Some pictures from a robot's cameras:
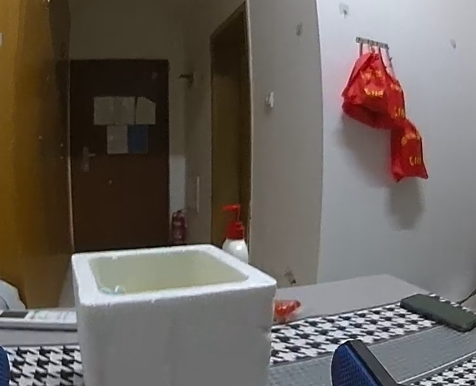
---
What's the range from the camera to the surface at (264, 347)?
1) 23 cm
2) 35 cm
2

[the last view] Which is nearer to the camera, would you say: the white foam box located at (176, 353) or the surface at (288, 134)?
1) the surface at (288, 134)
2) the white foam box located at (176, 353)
2

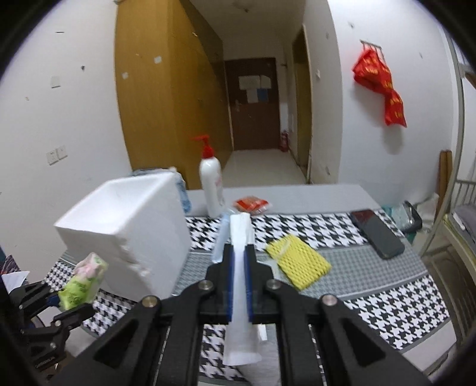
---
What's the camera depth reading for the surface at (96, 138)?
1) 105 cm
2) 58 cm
1

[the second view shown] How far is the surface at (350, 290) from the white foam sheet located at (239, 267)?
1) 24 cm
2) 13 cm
1

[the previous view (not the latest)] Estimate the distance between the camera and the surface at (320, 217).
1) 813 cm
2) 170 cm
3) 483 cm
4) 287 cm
2

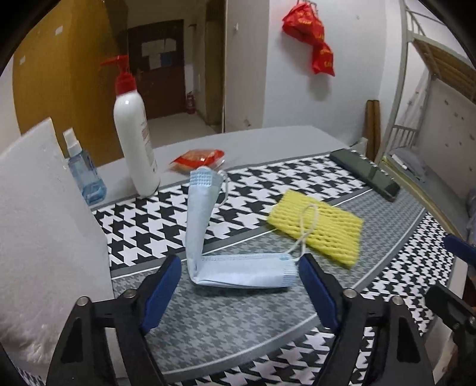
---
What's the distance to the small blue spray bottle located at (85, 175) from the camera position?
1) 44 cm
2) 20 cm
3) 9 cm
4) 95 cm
2

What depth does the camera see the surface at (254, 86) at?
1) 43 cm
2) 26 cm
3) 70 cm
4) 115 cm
4

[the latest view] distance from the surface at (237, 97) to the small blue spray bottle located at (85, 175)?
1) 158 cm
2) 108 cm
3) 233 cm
1

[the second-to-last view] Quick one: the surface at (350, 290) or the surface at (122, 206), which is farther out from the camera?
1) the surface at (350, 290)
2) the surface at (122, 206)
2

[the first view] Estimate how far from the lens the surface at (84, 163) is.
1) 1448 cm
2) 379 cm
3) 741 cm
2

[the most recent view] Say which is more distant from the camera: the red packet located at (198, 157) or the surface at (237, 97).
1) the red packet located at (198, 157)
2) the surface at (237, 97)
2

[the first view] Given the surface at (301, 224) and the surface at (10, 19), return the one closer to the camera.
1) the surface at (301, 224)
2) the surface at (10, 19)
2

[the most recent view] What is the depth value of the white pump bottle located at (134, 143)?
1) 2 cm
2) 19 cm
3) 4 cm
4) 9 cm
2

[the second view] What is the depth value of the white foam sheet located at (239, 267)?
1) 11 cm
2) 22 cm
1

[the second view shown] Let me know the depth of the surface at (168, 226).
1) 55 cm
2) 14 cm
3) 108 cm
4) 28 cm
4

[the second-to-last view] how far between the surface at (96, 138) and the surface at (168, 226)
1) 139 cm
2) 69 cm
1

